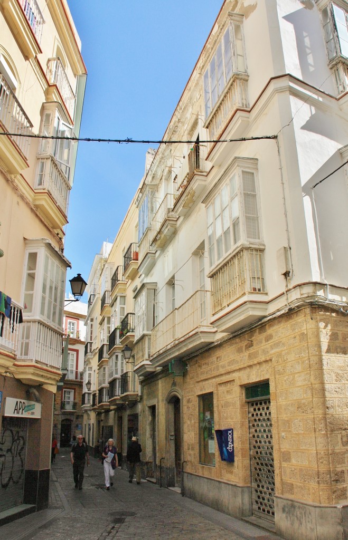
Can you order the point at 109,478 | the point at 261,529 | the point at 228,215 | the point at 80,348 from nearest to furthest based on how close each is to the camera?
the point at 261,529 < the point at 228,215 < the point at 109,478 < the point at 80,348

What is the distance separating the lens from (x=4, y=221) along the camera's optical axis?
8.59 meters

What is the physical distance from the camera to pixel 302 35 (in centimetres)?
847

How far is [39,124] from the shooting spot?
10641 mm

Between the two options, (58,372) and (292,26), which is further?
(58,372)

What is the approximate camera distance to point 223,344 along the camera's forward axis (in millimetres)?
9266

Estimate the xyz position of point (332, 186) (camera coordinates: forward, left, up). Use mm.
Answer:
(7426, -2696, 1424)

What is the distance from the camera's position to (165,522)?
26.9ft

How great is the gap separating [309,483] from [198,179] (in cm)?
748

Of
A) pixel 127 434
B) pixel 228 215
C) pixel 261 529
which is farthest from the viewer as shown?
pixel 127 434

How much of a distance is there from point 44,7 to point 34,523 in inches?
467

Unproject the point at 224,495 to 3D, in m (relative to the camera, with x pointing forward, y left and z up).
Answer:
(8.54, -0.99, -4.43)

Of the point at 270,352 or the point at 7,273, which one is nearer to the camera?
the point at 270,352

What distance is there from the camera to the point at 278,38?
812 centimetres

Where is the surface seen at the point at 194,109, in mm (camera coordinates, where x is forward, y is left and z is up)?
(13336, -613, 4914)

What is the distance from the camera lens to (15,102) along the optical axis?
334 inches

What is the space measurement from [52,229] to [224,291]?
17.4 ft

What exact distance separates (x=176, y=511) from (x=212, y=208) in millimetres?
6411

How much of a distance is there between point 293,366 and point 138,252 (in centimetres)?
1356

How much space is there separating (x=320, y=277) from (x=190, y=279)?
5.60 metres

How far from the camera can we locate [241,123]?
8.52 meters

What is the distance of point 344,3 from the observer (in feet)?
30.1

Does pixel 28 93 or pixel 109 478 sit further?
pixel 109 478
